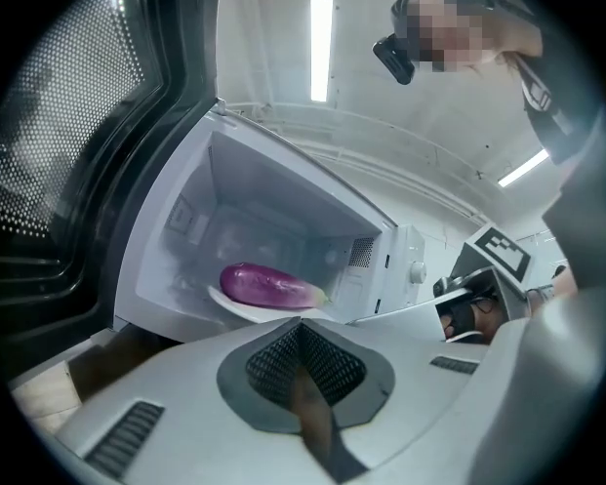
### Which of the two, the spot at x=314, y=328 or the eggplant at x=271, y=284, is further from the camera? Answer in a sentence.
The more distant is the eggplant at x=271, y=284.

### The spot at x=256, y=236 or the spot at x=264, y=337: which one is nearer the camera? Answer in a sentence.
That would be the spot at x=264, y=337.

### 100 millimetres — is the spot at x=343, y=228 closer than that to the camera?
No.

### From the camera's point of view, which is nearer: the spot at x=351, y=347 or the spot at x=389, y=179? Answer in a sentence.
It looks like the spot at x=351, y=347 is nearer.

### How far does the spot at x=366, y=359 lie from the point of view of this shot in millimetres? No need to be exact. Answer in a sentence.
That's 51 millimetres.

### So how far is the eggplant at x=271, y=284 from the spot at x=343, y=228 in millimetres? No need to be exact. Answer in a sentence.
I'd say 185 millimetres.

